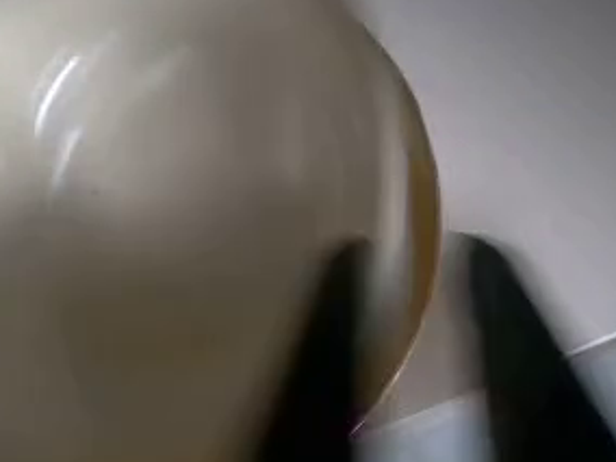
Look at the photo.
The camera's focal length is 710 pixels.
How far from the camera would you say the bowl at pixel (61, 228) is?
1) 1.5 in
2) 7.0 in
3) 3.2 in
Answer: 2)
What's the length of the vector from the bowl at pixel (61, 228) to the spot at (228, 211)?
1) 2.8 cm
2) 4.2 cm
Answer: 2)
